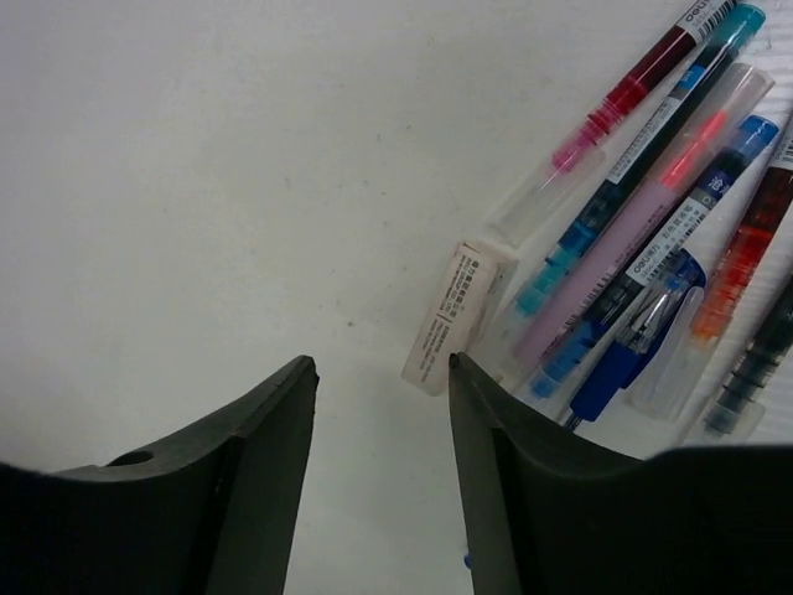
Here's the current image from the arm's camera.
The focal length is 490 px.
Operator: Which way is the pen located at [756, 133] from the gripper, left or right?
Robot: Right
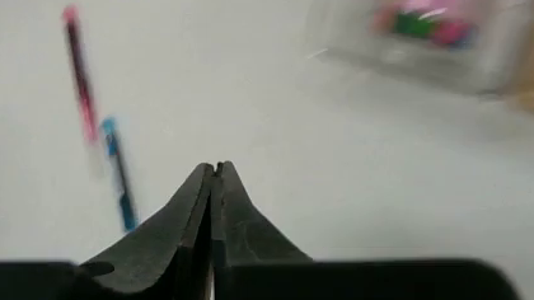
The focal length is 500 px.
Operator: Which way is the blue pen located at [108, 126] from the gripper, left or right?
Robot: Left
